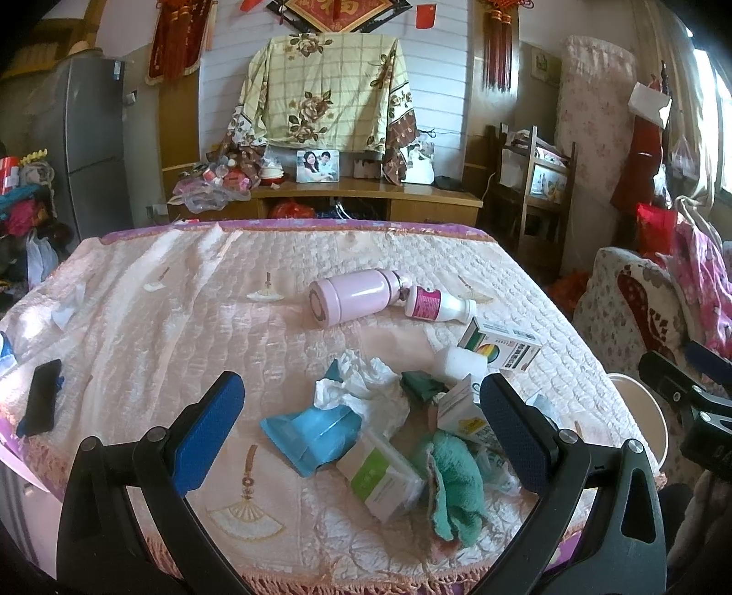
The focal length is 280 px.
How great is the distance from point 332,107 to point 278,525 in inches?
62.59

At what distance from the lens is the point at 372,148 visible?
1263mm

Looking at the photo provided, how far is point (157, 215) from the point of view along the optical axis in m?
1.481

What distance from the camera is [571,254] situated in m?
1.323

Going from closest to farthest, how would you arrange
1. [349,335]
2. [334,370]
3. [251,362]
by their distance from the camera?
[334,370] < [251,362] < [349,335]

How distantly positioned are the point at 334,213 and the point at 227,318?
1161mm

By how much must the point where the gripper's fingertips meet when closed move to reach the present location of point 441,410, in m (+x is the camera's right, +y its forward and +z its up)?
(0.069, 0.093, -0.059)

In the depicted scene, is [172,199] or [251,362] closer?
[251,362]

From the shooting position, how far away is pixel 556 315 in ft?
1.443

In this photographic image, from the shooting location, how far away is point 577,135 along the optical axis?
3.505ft

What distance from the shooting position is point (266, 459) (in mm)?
217

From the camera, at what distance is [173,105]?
1.119 m

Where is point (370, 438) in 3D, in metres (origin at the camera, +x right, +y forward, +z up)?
(0.008, 0.211, -0.111)

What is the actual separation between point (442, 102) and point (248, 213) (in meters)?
1.273

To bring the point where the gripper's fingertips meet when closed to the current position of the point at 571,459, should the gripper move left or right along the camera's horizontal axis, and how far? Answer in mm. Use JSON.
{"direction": "right", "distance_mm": 58}

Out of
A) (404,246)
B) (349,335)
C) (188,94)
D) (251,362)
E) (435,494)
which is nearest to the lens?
(435,494)

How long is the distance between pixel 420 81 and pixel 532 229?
3.505ft

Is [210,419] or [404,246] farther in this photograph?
[404,246]

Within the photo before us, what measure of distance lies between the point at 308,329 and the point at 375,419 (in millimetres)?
172

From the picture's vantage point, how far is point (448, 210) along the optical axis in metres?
1.406

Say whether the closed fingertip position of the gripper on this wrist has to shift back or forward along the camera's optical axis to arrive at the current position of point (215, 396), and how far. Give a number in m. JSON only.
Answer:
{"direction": "back", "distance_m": 0.045}

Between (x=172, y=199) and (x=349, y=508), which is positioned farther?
(x=172, y=199)

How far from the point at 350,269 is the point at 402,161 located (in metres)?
1.137

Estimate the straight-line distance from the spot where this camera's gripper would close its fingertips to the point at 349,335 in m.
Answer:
0.237

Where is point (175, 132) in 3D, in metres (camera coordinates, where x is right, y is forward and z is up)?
(-1.132, 1.221, 1.029)

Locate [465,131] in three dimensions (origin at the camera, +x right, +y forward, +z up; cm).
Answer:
(63.3, 141.2, 103.2)

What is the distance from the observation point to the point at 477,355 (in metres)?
0.276
